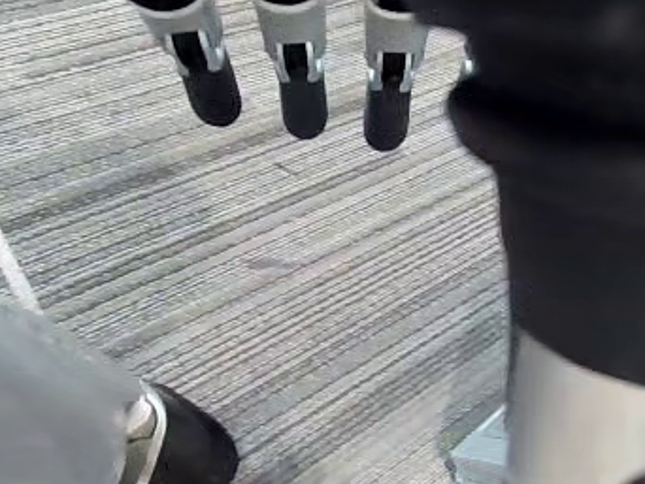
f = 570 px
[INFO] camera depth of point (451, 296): 0.596 m
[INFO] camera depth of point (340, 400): 0.534 m
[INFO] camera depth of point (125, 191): 0.521 m
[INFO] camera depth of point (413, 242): 0.596 m
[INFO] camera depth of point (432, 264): 0.597 m
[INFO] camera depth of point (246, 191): 0.554 m
